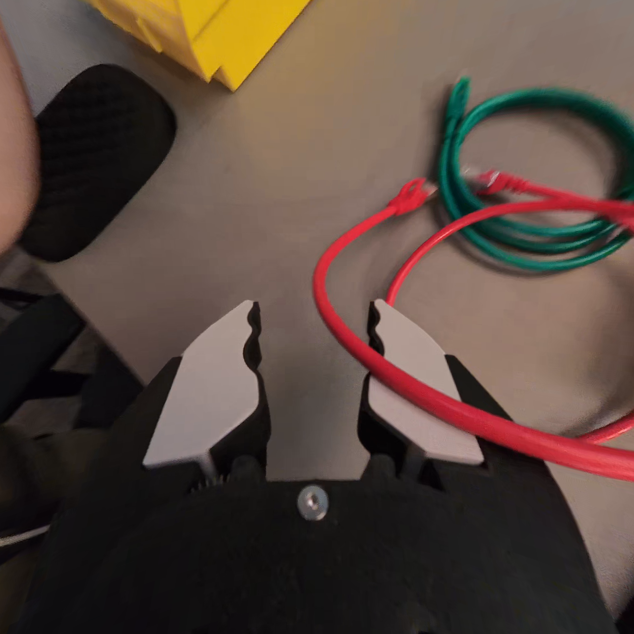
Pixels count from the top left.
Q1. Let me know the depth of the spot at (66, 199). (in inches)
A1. Estimated at 8.7 in.

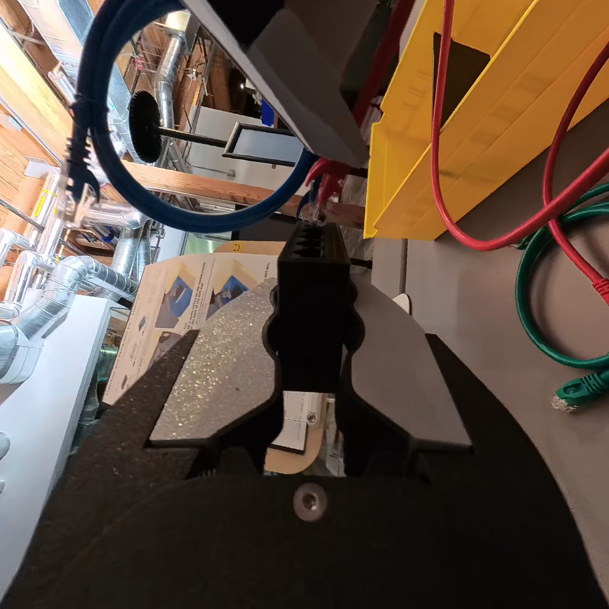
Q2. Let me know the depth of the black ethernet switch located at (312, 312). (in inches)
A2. Estimated at 3.9 in.

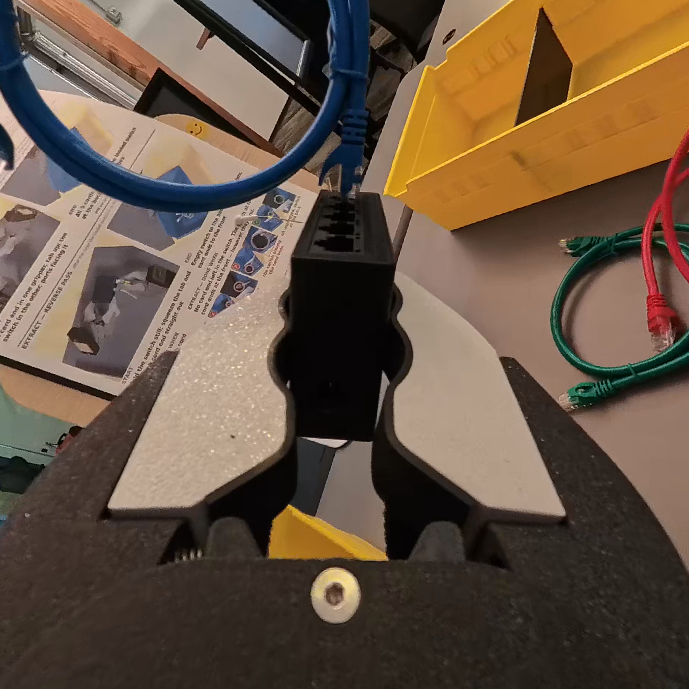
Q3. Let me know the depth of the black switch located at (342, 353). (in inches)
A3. Estimated at 4.0 in.

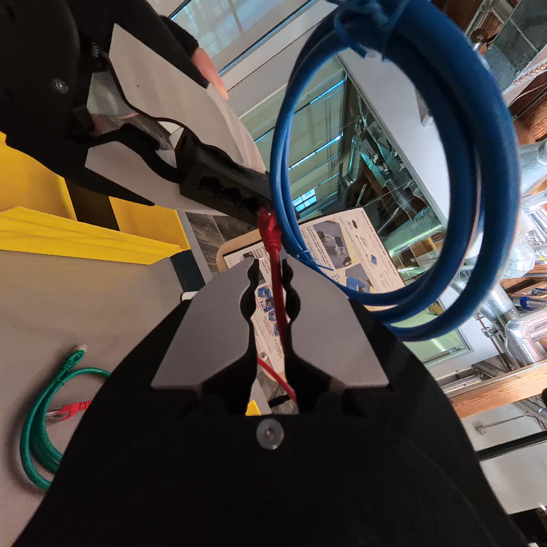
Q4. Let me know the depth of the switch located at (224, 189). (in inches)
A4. Estimated at 5.5 in.

